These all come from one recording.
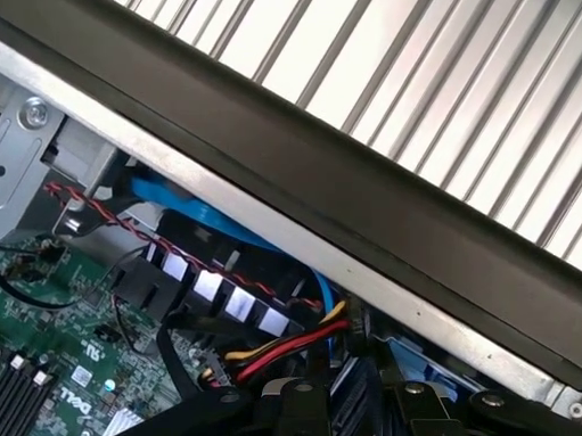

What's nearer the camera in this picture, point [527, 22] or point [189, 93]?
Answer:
Point [189, 93], I think.
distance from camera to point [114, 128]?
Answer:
177 millimeters from the camera.
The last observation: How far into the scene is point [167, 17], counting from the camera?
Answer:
Somewhere near 364 millimeters.
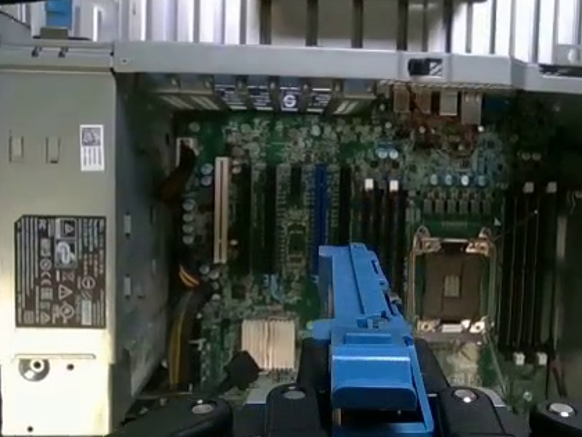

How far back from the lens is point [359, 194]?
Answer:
The depth is 460 millimeters.
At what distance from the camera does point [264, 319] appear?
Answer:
Roughly 469 millimeters from the viewpoint.
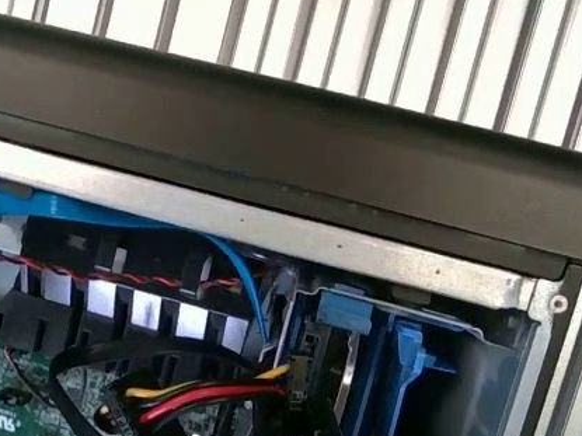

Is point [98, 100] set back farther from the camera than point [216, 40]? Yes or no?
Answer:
no
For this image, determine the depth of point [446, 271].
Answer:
Looks like 156 millimeters.
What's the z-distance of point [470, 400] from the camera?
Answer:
About 199 millimeters from the camera.
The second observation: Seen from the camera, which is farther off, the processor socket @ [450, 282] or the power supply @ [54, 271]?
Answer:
The processor socket is the more distant one.
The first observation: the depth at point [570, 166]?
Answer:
314 millimeters.
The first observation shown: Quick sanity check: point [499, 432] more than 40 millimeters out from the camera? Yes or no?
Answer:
yes
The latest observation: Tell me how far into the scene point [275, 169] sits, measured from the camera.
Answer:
It's 157 millimeters away.
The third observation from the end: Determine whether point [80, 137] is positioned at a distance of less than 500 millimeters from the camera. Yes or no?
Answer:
yes
